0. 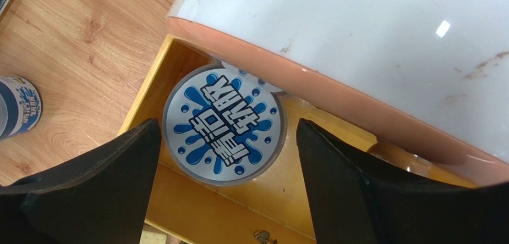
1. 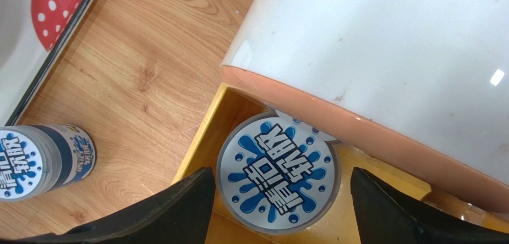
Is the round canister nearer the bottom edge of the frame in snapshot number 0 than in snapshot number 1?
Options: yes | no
no
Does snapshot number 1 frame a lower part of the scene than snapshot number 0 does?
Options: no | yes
no
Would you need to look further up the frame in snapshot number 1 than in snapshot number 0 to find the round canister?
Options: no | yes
no
